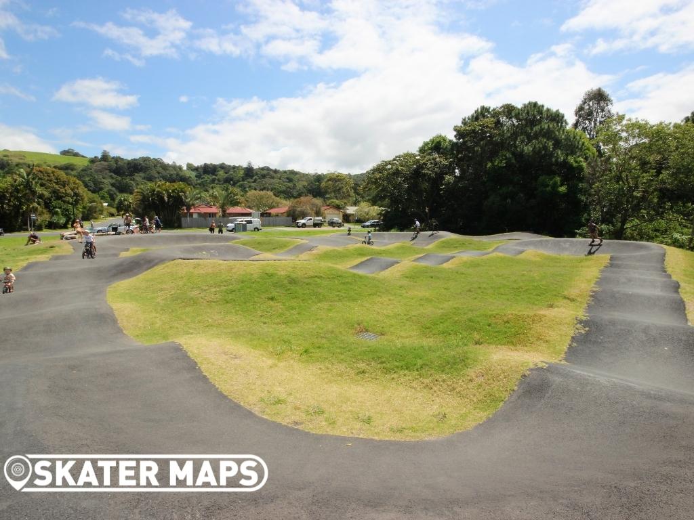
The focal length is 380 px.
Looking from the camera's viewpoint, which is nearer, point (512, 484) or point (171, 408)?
point (512, 484)

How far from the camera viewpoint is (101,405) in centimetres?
714

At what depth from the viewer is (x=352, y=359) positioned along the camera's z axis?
1030 centimetres

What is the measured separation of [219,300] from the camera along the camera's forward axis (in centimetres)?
1485

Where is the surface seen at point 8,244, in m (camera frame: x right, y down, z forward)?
(-28.47, -1.28, 31.95)

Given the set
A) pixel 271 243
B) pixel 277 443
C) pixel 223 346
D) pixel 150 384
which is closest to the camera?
pixel 277 443

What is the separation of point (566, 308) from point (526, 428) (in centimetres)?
837

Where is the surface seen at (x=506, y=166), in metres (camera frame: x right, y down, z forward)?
(20.61, -12.12, 49.06)

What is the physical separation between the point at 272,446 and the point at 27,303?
47.6ft

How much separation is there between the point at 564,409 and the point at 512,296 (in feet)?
29.4

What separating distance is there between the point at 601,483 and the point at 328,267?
1409 cm

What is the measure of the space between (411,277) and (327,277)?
5.03 metres

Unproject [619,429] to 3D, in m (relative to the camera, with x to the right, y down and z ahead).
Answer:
(4.68, 2.92, 6.54)

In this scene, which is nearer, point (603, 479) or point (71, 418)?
point (603, 479)

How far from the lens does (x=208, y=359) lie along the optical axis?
9.50 m

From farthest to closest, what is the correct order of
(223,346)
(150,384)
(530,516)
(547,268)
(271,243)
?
1. (271,243)
2. (547,268)
3. (223,346)
4. (150,384)
5. (530,516)

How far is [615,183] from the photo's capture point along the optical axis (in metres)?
38.4

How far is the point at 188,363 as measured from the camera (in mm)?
9242

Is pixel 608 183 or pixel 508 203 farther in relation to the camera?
pixel 508 203

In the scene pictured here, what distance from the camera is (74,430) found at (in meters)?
6.04

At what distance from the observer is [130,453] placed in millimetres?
5520

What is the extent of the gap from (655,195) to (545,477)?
42.7 metres

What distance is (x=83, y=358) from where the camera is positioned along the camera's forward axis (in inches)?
363
